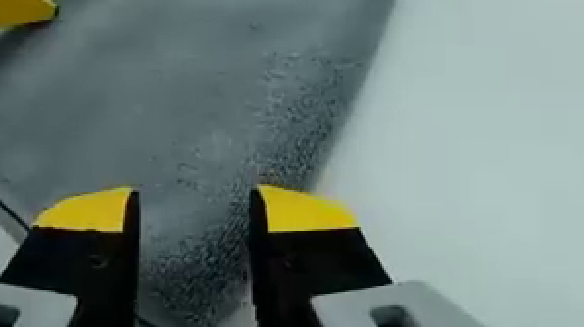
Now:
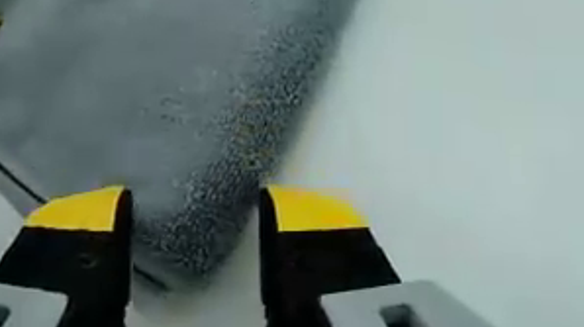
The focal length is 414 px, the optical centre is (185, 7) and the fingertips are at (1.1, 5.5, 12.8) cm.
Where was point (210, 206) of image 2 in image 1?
[223, 269]
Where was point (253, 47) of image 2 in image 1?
[269, 118]
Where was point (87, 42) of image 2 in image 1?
[102, 96]
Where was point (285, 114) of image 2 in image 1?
[296, 177]
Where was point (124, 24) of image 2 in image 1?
[140, 80]
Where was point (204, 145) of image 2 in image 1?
[218, 212]
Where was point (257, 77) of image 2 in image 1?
[272, 146]
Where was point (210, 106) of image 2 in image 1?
[225, 174]
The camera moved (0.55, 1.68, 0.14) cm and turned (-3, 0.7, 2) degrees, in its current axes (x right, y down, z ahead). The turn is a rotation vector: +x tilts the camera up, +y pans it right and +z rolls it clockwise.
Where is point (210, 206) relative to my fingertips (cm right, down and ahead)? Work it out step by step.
Same point in image 1: (223, 269)
Lens distortion: too large to triangulate
Depth ≈ 12.5 cm
Right of the camera ≈ 0.8 cm
Down from the camera ≈ 6.6 cm
Offset = (right, down, depth) - fingertips = (0.8, 6.6, 12.5) - (1.1, 5.5, 12.8) = (-0.3, 1.1, -0.3) cm
Would closing now pinch that exact spot? maybe
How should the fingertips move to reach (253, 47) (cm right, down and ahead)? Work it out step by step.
Same point in image 1: (269, 118)
Lens distortion: small
Without the rotation = (269, 118) rotated by (3, -0.7, -2) degrees = (266, 92)
Disparity in y = 92 - 47 = 45 px
Pixels from centre = 92 - 7 = 85 px
Depth = (focal length * move down - pixels from centre * move ahead) / disparity = (414 * 1.68 - 85 * 0.14) / 45 = (695.52 - 11.9) / 45 = 683.62 / 45 = 15.2 cm
Right of the camera = (x - centre x) * depth / focal length = (253 - 185) * 15.2 / 414 = 2.5 cm
Down from the camera = (y - centre y) * depth / focal length = (47 - 7) * 15.2 / 414 = 1.5 cm
Offset = (right, down, depth) - fingertips = (2.5, 1.5, 15.2) - (1.1, 5.5, 12.8) = (1.4, -4.0, 2.4) cm
Would closing now pinch that exact spot? no
